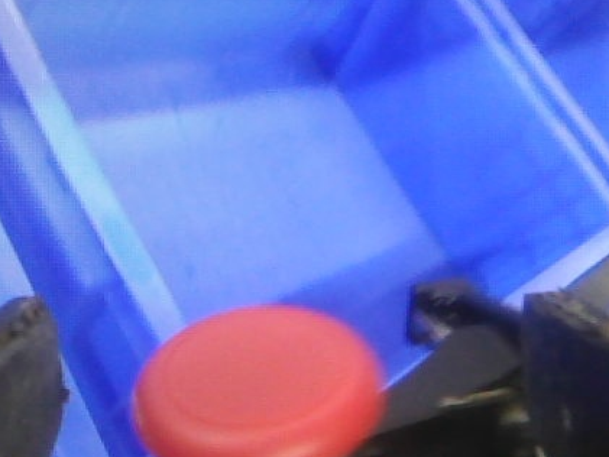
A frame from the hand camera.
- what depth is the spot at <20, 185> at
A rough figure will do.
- 33 centimeters
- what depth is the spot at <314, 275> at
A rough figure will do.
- 58 centimeters
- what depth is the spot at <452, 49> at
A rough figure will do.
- 62 centimeters
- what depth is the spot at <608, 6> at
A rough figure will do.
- 99 centimeters
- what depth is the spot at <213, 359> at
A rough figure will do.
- 13 centimeters
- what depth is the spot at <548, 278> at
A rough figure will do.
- 47 centimeters
